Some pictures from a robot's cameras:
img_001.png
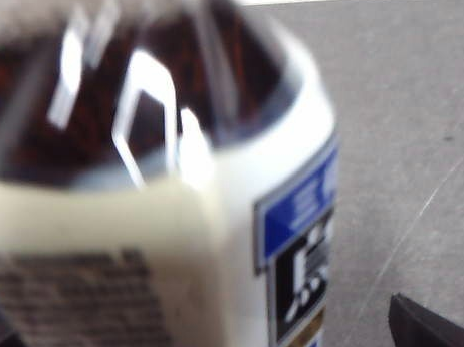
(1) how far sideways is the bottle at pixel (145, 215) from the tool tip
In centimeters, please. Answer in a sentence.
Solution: I'd say 1.2cm left.
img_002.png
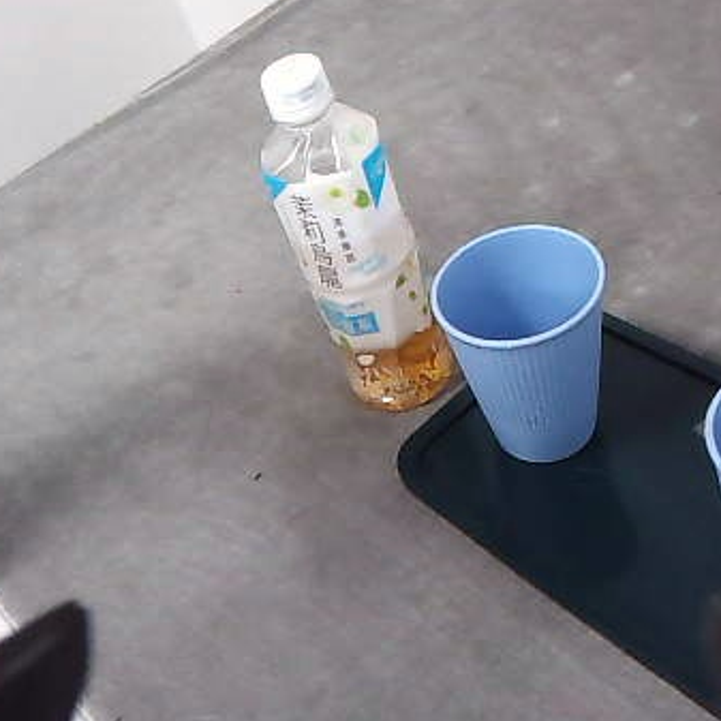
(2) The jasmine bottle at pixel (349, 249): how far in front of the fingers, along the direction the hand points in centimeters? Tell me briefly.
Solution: About 37.0cm, forward only.
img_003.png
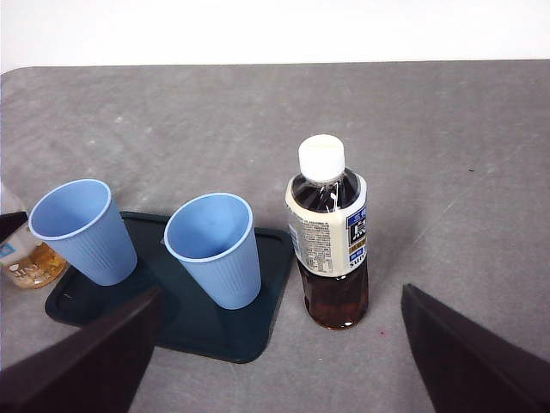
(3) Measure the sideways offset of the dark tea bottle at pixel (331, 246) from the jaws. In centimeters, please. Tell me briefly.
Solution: Probably 3.6cm right.
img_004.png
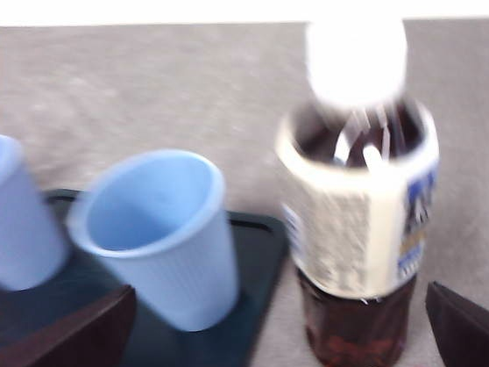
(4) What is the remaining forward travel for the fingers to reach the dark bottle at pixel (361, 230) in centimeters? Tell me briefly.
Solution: About 3.7cm along the axis.
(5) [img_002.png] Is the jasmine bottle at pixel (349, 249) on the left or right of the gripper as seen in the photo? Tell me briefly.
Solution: Left, as far as I can tell.
